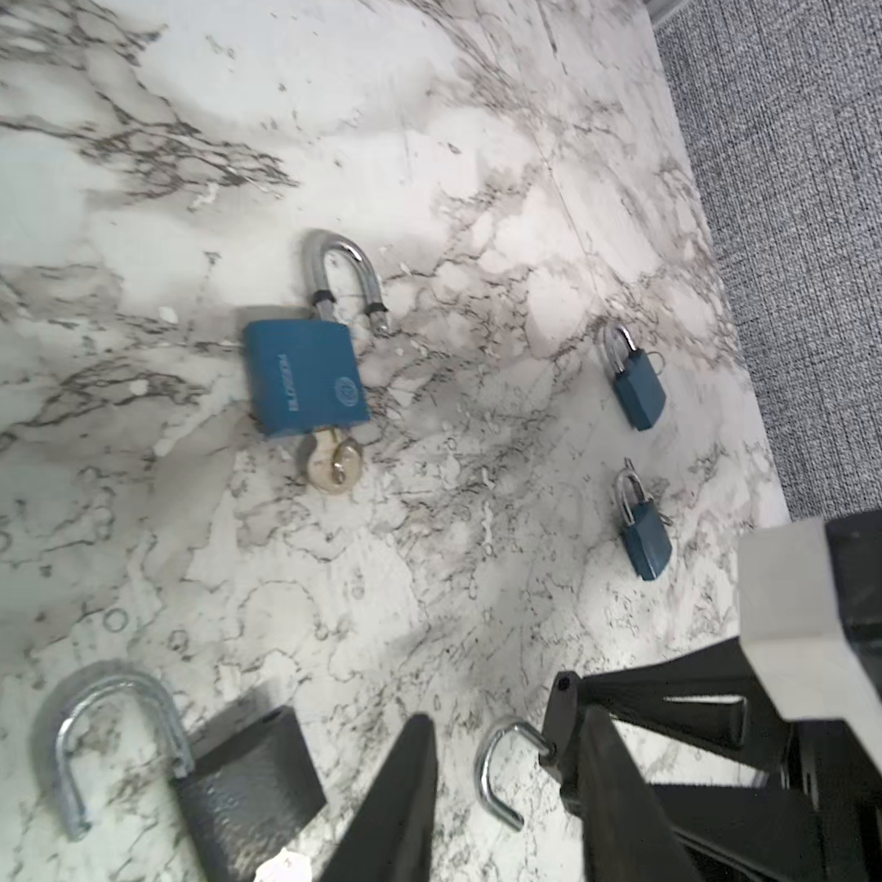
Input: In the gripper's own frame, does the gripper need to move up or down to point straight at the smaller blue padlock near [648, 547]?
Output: Move the gripper down.
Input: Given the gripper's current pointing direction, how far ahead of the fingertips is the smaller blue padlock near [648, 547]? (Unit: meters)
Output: 0.206 m from the fingertips.
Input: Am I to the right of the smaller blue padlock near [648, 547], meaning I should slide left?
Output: nope
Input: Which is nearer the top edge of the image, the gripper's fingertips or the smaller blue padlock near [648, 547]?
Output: The smaller blue padlock near [648, 547] is closer to the top edge than the gripper's fingertips.
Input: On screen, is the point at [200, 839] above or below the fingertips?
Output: The point at [200, 839] appears below the fingertips in the photo.
